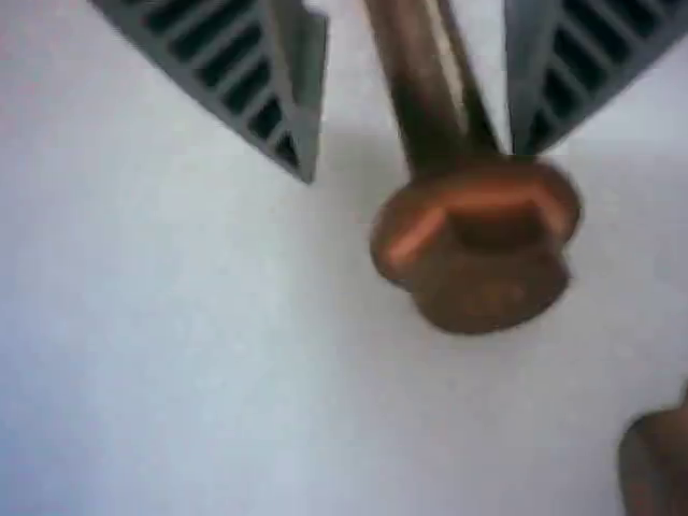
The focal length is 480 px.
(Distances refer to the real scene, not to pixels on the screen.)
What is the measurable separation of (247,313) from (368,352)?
3.9cm

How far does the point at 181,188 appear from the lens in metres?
0.130

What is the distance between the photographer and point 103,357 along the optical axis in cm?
15.2

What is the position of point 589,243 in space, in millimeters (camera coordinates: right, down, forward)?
(69, -4, 137)

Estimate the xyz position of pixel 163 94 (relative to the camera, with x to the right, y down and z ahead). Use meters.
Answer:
(-0.044, -0.040, 0.120)

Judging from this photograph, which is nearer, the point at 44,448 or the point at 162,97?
the point at 162,97

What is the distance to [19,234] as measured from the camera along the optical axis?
13.6 cm

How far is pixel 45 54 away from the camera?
0.381 feet

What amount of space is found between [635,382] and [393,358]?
3.07 inches

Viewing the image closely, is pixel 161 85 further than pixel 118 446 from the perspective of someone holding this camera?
No

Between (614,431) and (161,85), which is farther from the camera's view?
(614,431)

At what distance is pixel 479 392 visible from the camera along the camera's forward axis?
6.21 inches

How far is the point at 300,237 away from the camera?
0.446 ft

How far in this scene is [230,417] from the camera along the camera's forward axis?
0.162m

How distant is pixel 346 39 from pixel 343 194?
38 mm

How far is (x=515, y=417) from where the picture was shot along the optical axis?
16.2 centimetres

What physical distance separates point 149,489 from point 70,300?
0.078 metres

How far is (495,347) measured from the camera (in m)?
0.151

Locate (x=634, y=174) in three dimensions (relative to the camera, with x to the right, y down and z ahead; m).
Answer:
(0.077, -0.022, 0.129)

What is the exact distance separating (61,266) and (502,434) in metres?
0.148

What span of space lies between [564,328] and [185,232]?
0.116m
